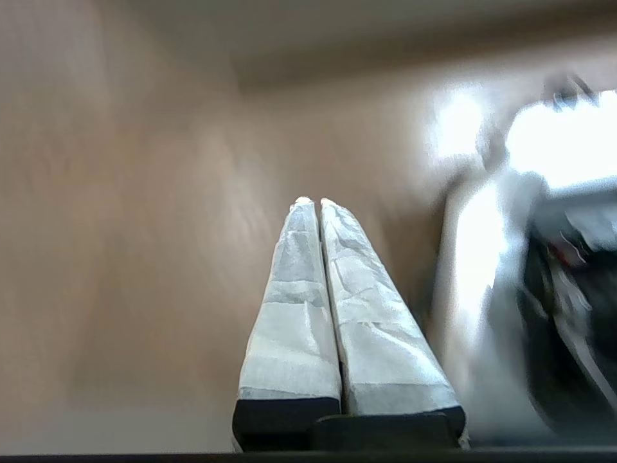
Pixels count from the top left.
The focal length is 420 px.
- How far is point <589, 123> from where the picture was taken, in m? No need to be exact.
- Around 0.55 metres
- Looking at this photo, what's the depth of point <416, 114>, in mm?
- Around 819 millimetres
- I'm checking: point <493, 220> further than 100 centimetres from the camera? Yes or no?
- No
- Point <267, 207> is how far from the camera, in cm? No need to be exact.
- Around 86 centimetres
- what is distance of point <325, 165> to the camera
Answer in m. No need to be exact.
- Around 0.84 metres
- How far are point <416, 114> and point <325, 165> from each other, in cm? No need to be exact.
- Around 20 centimetres
